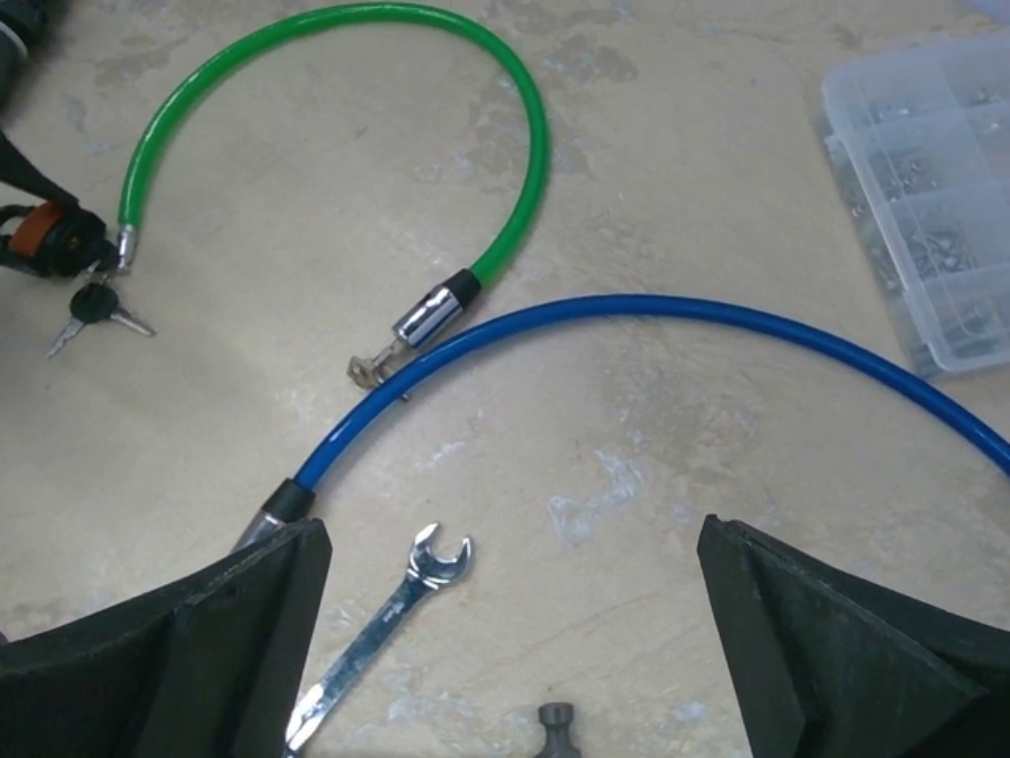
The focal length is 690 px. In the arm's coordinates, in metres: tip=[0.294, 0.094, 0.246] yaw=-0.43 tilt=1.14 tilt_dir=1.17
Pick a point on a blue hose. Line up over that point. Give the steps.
Blue hose: pixel (592, 307)
Going straight down, the gripper lands at: (546, 574)
Offset right in the picture ≈ 0.030 m
Offset up in the picture ≈ 0.153 m
Picture right, in the arm's axes = (cos(yaw), sin(yaw)) = (cos(-0.43), sin(-0.43)) = (0.909, -0.417)
Picture up, in the arm's axes = (-sin(yaw), cos(yaw)) = (0.417, 0.909)
Move = offset right × picture right + offset up × picture up = 0.030 × (0.909, -0.417) + 0.153 × (0.417, 0.909) = (0.091, 0.127) m
New position = tip + move = (0.294, 0.094) + (0.091, 0.127) = (0.385, 0.221) m
Distance to move = √(0.091² + 0.127²) = 0.156 m
Lined up already (within 0.02 m)? 0.156 ≥ 0.02, so no
